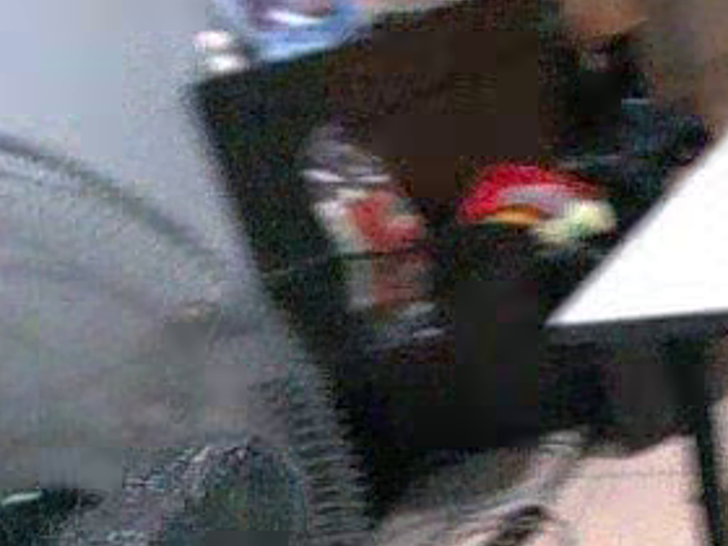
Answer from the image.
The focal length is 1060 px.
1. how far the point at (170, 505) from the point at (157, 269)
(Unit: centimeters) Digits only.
44.1
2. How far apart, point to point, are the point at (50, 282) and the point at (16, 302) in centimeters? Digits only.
1.7
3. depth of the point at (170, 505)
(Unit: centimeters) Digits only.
8.1
